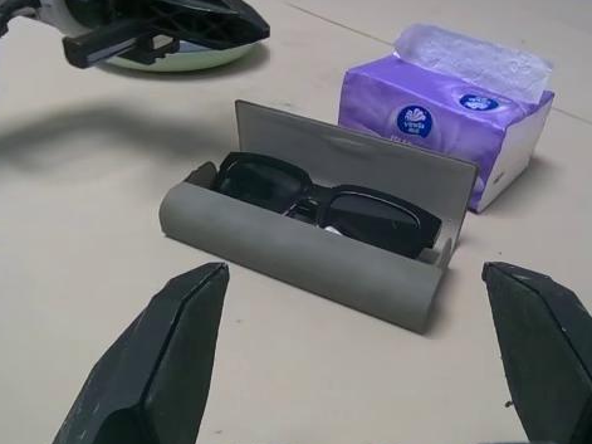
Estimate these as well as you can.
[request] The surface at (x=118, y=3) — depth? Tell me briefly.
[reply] Relative to the camera, the surface at (x=118, y=3) sits at a depth of 286 mm.
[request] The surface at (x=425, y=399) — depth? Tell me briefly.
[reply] Relative to the camera, the surface at (x=425, y=399) sits at a depth of 212 mm.
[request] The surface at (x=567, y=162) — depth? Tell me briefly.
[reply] Relative to the camera, the surface at (x=567, y=162) sits at a depth of 414 mm.
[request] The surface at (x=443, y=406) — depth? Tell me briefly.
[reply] Relative to the camera, the surface at (x=443, y=406) sits at a depth of 210 mm.
